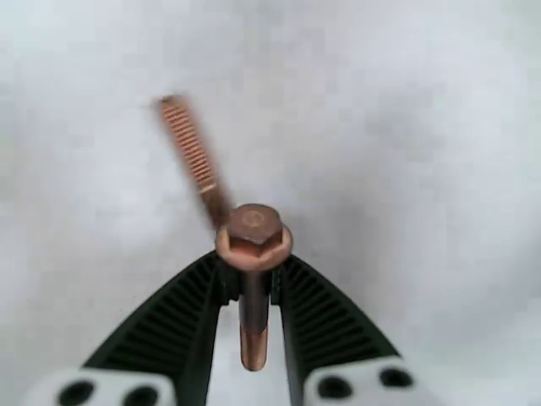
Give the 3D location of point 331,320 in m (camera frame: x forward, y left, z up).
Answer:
(0.095, -0.015, -0.029)

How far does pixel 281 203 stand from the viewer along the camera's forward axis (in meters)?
0.14

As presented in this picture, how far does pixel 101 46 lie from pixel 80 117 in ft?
0.08

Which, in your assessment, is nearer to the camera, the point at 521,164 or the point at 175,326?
the point at 175,326

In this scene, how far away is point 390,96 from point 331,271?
7.5 cm

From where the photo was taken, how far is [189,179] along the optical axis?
0.445ft

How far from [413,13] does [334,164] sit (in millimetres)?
52

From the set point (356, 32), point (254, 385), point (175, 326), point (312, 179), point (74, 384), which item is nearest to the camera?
point (74, 384)

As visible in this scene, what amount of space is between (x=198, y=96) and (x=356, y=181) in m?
0.06

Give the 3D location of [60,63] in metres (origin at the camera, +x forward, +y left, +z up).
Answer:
(0.112, 0.062, 0.041)

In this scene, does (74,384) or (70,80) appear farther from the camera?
(70,80)

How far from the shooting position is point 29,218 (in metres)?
0.14

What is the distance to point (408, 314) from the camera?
0.591 ft

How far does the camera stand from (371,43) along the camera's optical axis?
0.12 metres

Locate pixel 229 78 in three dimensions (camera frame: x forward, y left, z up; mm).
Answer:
(118, 13, 39)

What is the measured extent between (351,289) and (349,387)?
9.9 cm

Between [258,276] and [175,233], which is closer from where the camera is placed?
[258,276]

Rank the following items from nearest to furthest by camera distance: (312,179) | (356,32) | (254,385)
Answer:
(356,32)
(312,179)
(254,385)

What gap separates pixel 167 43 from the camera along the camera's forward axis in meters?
0.11

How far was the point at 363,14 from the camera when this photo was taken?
0.11 m

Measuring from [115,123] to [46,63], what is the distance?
25 mm

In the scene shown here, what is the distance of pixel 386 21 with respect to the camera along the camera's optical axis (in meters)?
0.11

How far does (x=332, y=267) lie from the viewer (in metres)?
0.16
